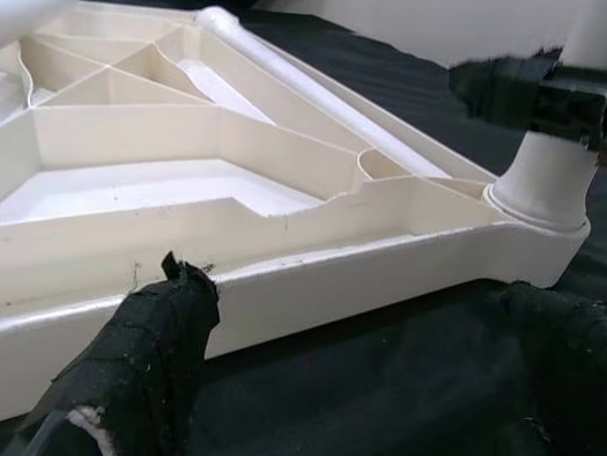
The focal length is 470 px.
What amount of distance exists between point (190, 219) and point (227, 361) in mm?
56

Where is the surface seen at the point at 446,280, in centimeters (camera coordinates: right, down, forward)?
(7.1, 2.6, 22.9)

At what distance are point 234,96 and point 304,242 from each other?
238 millimetres

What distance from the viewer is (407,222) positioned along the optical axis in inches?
10.26

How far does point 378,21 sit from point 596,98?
2.432 ft

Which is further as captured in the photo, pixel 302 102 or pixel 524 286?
pixel 302 102

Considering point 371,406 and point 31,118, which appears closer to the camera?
point 371,406

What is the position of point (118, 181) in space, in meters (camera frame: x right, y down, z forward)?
(-0.103, -0.026, 0.271)

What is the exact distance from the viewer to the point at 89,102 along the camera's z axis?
0.30 meters

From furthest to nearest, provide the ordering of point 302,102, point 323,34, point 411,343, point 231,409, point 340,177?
point 323,34, point 302,102, point 340,177, point 411,343, point 231,409

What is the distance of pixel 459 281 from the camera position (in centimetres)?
23.5

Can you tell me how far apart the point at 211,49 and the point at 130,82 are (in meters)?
0.17

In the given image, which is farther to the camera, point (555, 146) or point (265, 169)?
point (265, 169)

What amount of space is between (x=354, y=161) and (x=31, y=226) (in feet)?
0.56

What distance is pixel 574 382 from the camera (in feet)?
0.24

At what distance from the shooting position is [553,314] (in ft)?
0.27

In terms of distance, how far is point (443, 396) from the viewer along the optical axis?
0.615 feet

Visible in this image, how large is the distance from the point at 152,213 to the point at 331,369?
0.09 m

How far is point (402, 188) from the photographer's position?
0.819 ft

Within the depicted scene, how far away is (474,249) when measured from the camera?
227 mm

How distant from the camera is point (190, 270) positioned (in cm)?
10.1

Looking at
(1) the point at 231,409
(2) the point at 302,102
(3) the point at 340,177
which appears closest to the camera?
(1) the point at 231,409

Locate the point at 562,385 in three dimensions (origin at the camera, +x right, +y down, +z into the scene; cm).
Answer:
(4.4, 2.7, 7.7)
